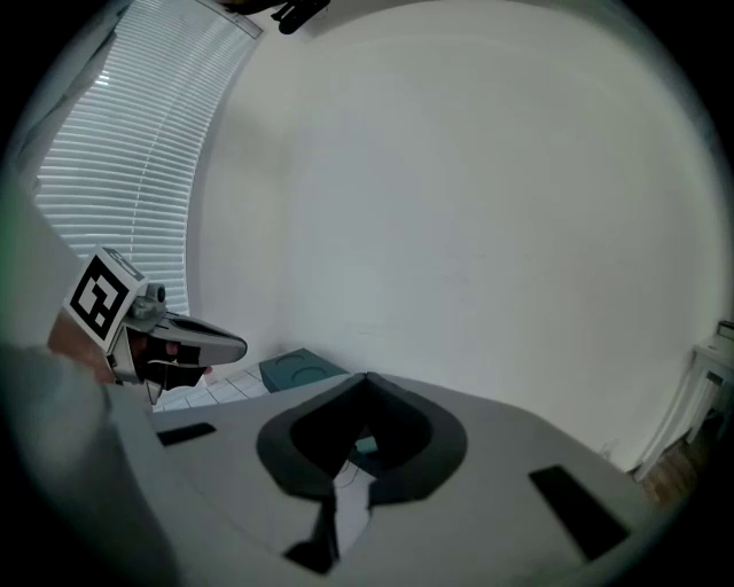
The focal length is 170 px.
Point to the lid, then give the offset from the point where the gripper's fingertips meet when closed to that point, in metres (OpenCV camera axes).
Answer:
(301, 370), offset (-0.156, 0.141, 0.281)

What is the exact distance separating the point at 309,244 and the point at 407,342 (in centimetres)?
41.1

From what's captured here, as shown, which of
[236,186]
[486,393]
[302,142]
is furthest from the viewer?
[302,142]

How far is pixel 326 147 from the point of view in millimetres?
462

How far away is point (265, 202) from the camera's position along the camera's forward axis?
21.18 inches

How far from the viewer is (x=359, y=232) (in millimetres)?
452

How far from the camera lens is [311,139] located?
47.9 centimetres

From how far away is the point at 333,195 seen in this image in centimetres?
47.1

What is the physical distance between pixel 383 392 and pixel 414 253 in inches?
14.38

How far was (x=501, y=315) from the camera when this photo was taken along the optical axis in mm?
334

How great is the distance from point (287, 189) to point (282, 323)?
0.495m

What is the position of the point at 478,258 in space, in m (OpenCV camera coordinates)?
(0.248, -0.075, 0.346)

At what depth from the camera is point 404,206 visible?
1.308ft

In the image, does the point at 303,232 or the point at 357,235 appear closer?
the point at 357,235

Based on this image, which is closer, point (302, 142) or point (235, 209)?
point (235, 209)

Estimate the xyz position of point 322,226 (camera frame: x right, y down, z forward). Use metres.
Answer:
(-0.136, -0.198, 0.496)

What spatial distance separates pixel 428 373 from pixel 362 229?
41.4 cm

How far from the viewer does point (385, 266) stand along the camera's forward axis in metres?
0.434
